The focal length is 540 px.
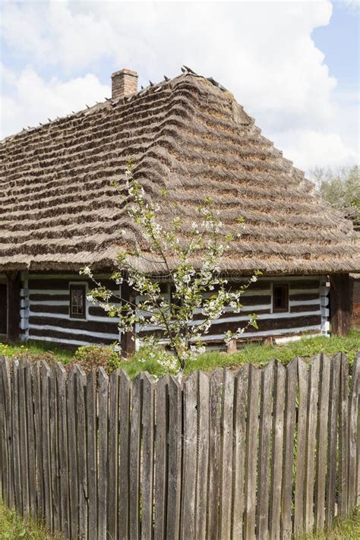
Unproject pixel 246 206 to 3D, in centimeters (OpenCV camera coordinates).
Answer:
(167, -161, 1351)

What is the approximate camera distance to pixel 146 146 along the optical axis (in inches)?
516

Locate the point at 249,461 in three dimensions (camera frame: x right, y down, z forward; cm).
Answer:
(52, 145, 405)

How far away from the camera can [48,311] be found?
45.5ft

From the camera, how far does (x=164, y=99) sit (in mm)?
14688

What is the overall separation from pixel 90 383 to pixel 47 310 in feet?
33.2

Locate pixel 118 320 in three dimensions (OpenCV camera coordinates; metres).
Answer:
(-1.32, 1.09, 11.60)

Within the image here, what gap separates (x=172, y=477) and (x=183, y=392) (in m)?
0.63

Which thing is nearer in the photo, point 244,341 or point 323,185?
point 244,341

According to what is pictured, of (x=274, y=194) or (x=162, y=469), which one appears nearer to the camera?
(x=162, y=469)

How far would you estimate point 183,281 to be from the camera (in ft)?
19.9

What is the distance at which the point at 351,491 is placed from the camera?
472 cm

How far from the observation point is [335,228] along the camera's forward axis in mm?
15555

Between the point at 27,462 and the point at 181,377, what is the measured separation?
5.16 feet

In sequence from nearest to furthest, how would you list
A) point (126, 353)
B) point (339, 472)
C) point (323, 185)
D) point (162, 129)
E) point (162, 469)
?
point (162, 469) → point (339, 472) → point (126, 353) → point (162, 129) → point (323, 185)

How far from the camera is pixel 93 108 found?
1755cm

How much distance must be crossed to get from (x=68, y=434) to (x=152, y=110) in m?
11.7

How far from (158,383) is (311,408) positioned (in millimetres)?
1360

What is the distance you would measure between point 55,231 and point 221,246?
6.97 m

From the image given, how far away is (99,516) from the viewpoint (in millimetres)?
4215

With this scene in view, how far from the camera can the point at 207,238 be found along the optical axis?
1181 centimetres

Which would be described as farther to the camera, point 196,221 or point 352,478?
point 196,221

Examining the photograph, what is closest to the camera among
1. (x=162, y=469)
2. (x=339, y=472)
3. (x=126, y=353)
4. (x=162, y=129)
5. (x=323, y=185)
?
(x=162, y=469)
